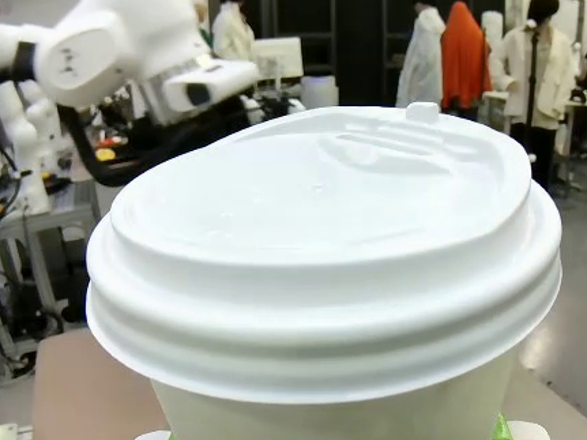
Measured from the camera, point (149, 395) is 0.73 m away.
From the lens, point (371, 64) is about 6.88 m away.
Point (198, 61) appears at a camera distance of 0.49 m.
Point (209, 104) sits 0.49 m from the camera.
